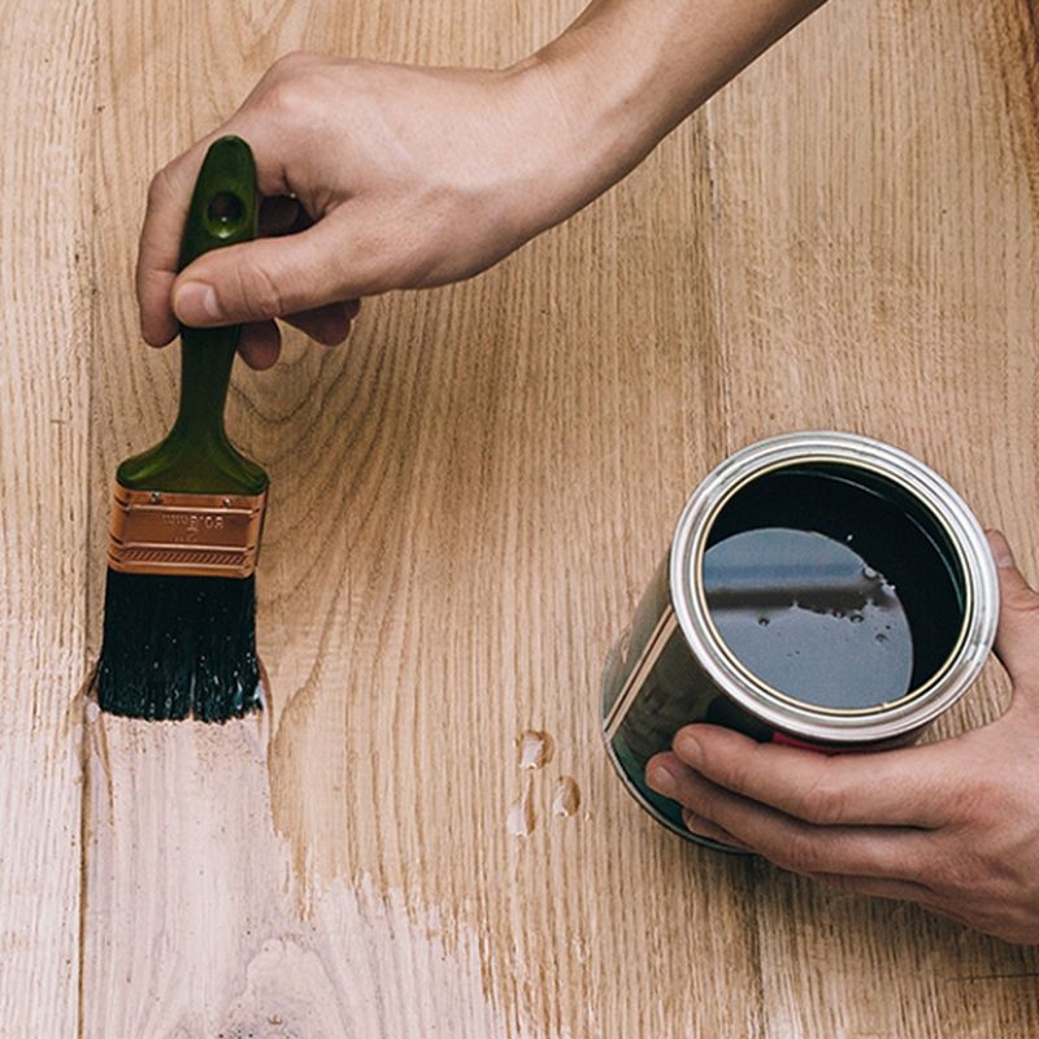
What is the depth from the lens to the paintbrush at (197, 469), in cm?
73.4
